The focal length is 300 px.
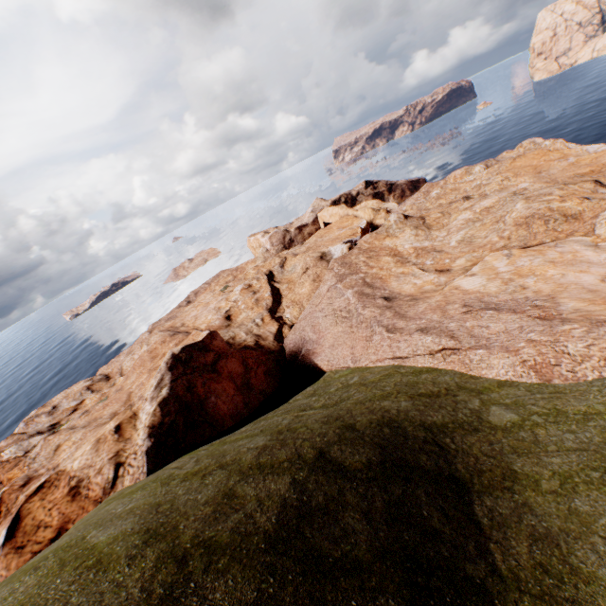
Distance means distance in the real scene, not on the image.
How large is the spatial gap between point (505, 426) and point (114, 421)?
21000 mm

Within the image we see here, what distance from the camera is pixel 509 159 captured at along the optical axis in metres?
42.0

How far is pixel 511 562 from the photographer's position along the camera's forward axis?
7777 mm

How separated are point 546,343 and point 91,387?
47.1 m

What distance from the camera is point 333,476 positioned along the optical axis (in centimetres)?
971

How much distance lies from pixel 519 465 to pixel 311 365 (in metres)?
19.3

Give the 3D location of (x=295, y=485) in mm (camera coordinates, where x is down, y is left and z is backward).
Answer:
(5546, 216, -9219)

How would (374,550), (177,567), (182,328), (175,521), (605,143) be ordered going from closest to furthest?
(177,567) → (374,550) → (175,521) → (182,328) → (605,143)

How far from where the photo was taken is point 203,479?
10.2 m

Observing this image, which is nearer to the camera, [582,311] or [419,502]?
[419,502]

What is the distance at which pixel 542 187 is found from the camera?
32.9 meters

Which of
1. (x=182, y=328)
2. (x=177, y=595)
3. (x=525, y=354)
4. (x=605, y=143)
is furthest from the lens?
(x=605, y=143)

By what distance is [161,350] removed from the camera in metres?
37.9

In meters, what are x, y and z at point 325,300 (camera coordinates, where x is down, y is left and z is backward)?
(-0.27, -2.51, -34.22)

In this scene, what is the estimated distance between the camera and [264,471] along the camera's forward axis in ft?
33.1

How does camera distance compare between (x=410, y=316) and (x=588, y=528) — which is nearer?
(x=588, y=528)

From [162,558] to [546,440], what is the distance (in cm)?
1356

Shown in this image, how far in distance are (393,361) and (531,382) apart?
8328 millimetres

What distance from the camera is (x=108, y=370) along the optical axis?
148 ft

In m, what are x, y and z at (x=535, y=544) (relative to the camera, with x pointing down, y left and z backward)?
(6.52, -6.26, -8.16)

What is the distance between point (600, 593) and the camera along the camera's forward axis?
7.06 metres

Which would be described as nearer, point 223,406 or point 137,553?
point 137,553

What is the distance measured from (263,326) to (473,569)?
3264 cm
